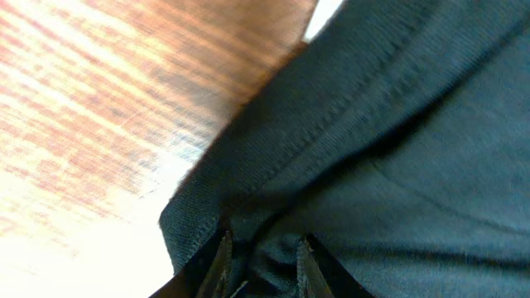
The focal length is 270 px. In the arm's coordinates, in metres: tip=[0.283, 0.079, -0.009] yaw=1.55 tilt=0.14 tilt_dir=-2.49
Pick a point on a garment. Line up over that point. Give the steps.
Garment: pixel (368, 157)
Going straight down, the gripper lands at: (263, 242)
Offset right in the image ≈ 0.033 m
Offset up in the image ≈ 0.033 m
Image right, in the arm's axes = (cos(yaw), sin(yaw)) = (cos(1.55), sin(1.55)) = (0.021, 1.000)
Image up, in the arm's axes = (-sin(yaw), cos(yaw)) = (-1.000, 0.021)
Move = offset right × image right + offset up × image up = 0.033 × (0.021, 1.000) + 0.033 × (-1.000, 0.021) = (-0.032, 0.034) m
New position = tip + move = (0.283, 0.079) + (-0.032, 0.034) = (0.251, 0.113) m
Distance to move = √((-0.032)² + 0.034²) = 0.047 m
Lined up to begin with (within 0.02 m)? 0.047 ≥ 0.02, so no
